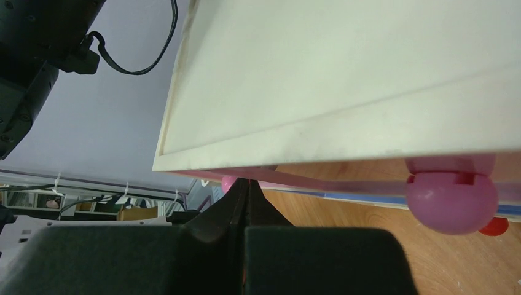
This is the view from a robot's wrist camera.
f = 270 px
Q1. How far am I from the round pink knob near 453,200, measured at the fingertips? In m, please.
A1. 0.102 metres

